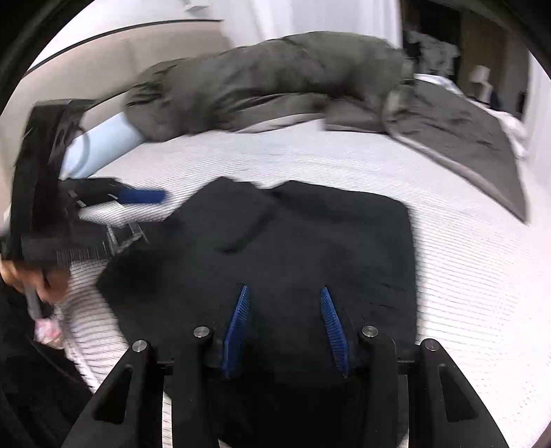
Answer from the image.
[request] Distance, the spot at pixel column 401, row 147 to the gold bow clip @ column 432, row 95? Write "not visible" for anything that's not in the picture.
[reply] not visible
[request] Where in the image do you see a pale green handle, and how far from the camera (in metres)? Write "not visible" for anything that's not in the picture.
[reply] not visible
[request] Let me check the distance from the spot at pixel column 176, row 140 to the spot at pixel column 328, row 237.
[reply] Roughly 0.592 m
